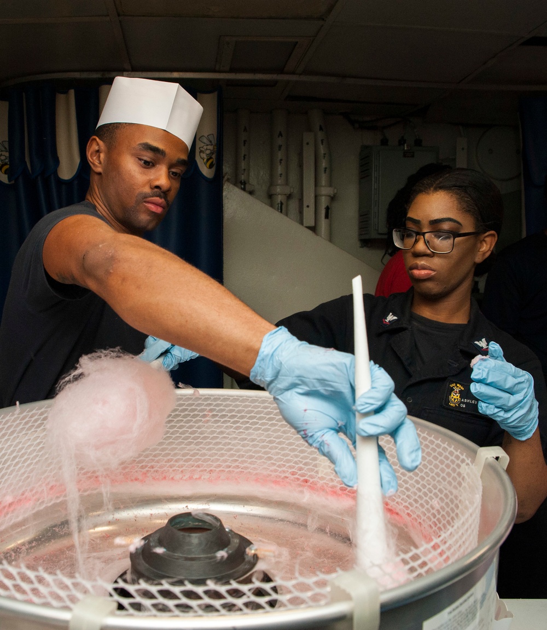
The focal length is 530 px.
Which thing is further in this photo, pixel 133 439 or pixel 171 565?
pixel 133 439

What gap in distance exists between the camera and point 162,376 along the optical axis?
963mm

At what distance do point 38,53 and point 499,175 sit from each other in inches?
110

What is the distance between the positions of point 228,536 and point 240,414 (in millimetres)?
353

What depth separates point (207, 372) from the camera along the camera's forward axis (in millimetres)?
2801

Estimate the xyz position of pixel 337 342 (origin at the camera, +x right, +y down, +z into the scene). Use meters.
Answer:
(0.18, 0.08, 1.51)

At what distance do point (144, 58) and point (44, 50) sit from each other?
0.44m

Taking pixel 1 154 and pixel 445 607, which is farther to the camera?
pixel 1 154

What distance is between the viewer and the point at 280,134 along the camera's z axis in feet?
10.7

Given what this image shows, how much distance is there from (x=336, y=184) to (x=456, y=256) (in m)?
2.16

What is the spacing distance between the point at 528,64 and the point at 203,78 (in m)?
1.60

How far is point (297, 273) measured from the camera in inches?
117

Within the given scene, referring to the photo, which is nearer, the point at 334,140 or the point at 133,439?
the point at 133,439

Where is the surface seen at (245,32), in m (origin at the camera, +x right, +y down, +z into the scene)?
(-0.12, -1.19, 2.22)

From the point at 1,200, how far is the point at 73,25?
109cm

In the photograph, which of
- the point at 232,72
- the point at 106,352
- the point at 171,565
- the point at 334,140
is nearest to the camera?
the point at 171,565

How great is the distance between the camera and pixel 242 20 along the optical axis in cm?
212

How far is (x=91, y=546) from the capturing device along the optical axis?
878 mm

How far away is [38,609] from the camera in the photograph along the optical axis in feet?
1.38

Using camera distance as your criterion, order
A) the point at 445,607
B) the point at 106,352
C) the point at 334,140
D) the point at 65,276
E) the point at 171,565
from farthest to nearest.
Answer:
the point at 334,140 > the point at 106,352 > the point at 65,276 > the point at 171,565 > the point at 445,607

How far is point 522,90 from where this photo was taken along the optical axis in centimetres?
281

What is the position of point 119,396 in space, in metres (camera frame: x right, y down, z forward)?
(-0.24, 0.13, 0.83)

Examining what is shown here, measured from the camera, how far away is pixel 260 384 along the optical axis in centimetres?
69
